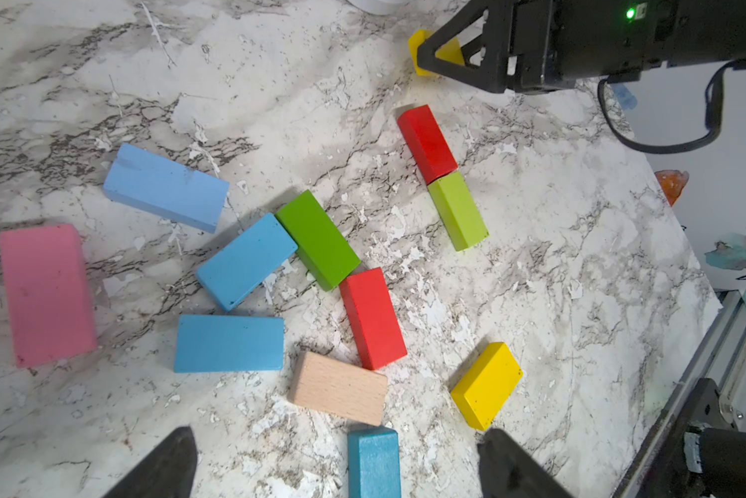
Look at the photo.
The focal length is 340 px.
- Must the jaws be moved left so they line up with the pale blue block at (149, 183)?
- Yes
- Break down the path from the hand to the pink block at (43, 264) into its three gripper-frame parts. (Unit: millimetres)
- 139 millimeters left, 11 millimeters up and 77 millimeters forward
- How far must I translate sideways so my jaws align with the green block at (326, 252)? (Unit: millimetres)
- 6 millimeters left
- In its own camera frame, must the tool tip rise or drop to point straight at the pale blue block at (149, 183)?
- Up
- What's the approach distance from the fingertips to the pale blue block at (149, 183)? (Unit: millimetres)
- About 121 millimeters
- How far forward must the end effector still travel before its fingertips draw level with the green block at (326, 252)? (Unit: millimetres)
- About 136 millimeters
